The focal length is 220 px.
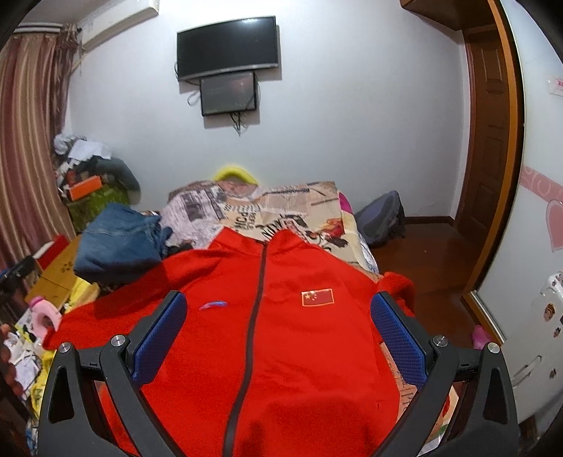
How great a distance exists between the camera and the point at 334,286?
1.324 ft

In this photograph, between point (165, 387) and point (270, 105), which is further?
point (270, 105)

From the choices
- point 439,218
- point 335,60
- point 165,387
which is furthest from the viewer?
point 439,218

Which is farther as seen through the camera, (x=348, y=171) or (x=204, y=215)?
(x=348, y=171)

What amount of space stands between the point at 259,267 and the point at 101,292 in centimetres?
43.9

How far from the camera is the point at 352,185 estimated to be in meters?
1.68

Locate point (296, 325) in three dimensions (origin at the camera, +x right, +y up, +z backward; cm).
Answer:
(2.4, -15.2, -32.2)

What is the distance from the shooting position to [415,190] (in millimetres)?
1706

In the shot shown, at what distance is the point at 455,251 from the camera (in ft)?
4.67

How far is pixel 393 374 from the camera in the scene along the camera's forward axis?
0.757ft

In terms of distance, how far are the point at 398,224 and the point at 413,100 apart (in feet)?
3.42

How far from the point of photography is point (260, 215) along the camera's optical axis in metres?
0.83

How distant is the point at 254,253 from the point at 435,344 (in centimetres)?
47.6

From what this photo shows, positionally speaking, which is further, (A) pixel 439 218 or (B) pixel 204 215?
(A) pixel 439 218

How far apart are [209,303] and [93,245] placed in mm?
315

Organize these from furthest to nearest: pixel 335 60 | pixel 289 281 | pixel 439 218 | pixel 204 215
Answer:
pixel 439 218 → pixel 335 60 → pixel 204 215 → pixel 289 281

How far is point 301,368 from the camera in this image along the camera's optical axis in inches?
9.44

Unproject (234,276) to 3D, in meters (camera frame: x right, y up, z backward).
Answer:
(-0.104, -0.107, -0.474)

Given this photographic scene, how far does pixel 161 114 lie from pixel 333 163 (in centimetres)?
138.7

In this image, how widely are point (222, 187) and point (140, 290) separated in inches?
24.08

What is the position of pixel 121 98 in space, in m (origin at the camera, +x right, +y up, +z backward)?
(-1.309, 1.086, -1.219)

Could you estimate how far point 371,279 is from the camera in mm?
461

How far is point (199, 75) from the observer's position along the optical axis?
46.59 inches
